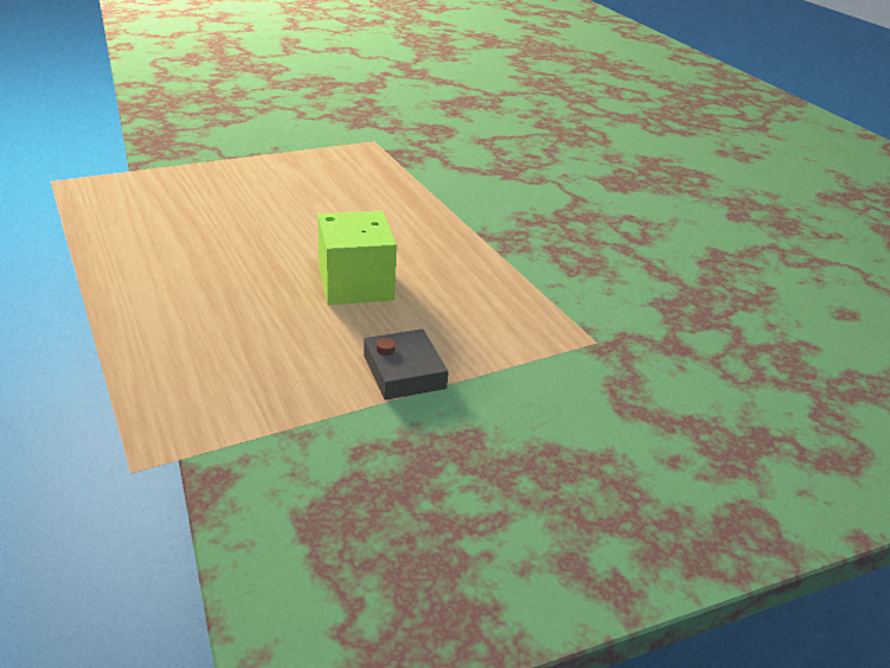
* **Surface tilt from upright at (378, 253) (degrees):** 0
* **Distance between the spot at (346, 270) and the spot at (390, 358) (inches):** 4.8
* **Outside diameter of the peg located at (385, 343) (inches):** 0.6
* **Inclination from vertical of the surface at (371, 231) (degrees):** 89
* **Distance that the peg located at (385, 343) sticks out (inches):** 0.3
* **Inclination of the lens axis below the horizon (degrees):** 35
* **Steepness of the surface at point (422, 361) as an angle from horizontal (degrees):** 0
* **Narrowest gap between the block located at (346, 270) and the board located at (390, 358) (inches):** 3.2
